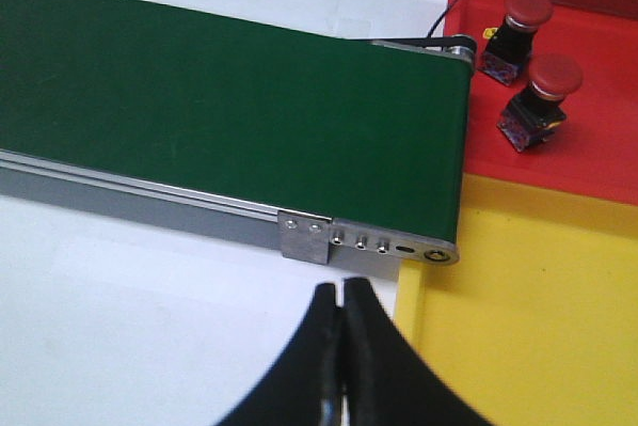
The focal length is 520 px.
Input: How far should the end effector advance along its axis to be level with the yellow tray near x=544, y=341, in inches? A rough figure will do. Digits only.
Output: 8
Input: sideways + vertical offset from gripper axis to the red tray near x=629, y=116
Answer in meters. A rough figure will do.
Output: right 0.25, down 0.04
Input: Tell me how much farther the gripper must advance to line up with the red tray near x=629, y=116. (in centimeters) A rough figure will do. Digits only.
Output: 35
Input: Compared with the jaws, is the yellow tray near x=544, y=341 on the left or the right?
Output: right
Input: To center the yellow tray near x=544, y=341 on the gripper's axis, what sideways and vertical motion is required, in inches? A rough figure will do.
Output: right 5, down 6
